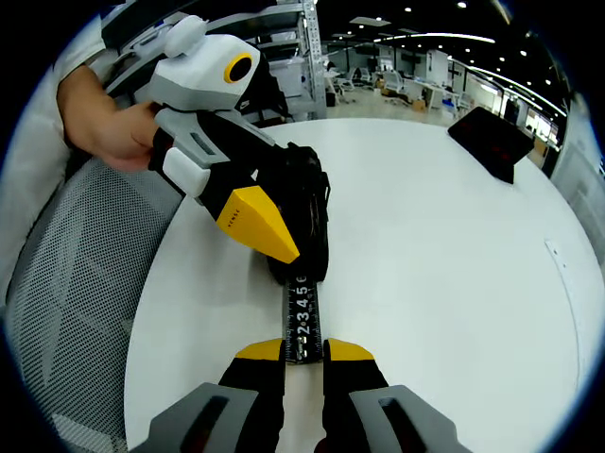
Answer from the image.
- please estimate depth for the case seen at column 301, row 212
Round it.
- 5 in.
- What's the range from the camera to the point at column 285, row 285? Round it.
- 6 in.
- Between the point at column 229, row 286 and the blade seen at column 302, row 316, which is at greater depth?
- The point at column 229, row 286.
- Range to the point at column 347, row 264? Round it.
- 7 in.
- what depth is the point at column 316, row 396 at
Round it.
- 4 in.
- Is the point at column 363, row 402 at less than 0.8 in from the camera? Return a boolean.
- False
- From where this photo was taken, how far away is the point at column 177, row 355? Round it.
- 5 in.
- Give me the range from the camera to the point at column 205, row 138. Round it.
- 4 in.
